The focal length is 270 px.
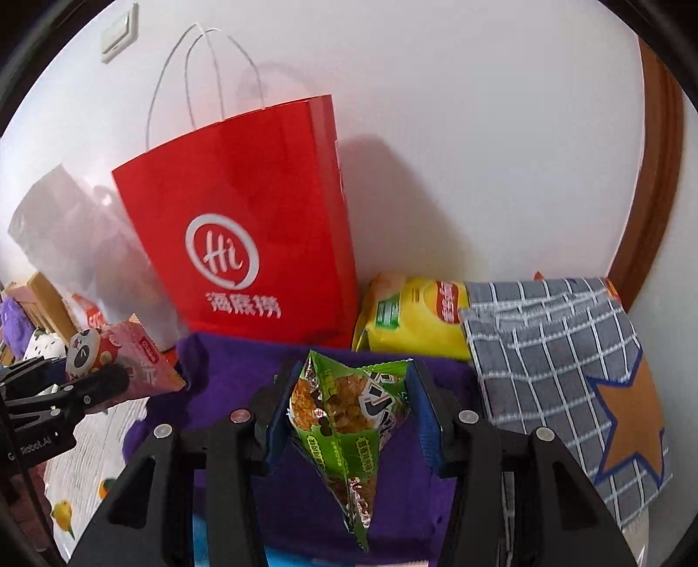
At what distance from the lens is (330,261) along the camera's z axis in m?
0.214

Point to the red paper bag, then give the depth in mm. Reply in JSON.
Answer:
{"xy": [244, 217], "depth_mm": 195}

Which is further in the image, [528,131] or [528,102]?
[528,131]

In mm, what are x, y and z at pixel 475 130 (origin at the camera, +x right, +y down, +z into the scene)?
(136, -187, 237)

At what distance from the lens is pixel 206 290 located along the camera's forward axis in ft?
0.861

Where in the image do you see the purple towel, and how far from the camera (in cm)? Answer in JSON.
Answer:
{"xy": [244, 362], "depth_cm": 30.2}

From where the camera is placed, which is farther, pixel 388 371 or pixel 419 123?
pixel 419 123

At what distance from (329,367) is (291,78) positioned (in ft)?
0.963

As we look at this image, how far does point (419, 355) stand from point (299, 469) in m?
0.167

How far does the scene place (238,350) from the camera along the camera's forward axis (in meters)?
0.301

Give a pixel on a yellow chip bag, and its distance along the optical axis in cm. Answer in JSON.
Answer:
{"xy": [415, 318], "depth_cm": 29.4}

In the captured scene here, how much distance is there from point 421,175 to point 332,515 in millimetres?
361

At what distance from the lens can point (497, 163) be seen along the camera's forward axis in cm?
25.8

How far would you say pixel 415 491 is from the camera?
18.6cm

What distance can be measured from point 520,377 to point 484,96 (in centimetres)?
30.3

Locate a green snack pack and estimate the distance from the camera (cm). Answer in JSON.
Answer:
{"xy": [344, 414], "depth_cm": 9.1}

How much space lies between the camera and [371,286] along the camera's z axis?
0.341 m

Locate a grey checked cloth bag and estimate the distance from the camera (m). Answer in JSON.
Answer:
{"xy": [567, 357], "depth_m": 0.234}

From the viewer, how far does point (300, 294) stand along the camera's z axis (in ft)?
0.802

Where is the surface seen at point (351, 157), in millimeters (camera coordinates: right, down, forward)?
(-4, -158, 276)

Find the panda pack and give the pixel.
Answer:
(109, 353)

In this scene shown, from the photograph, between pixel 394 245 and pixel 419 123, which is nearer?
pixel 419 123

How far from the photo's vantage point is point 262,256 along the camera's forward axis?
220 millimetres
